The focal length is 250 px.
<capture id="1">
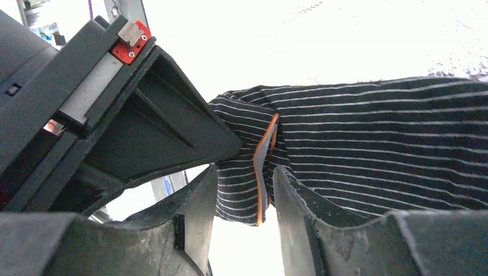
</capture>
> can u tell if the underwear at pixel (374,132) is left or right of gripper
right
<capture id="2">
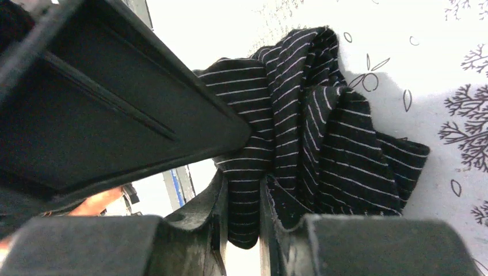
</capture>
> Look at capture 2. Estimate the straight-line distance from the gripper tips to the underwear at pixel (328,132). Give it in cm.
approx. 5.9 cm
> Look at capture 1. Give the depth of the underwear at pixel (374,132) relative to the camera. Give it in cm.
approx. 12.6 cm
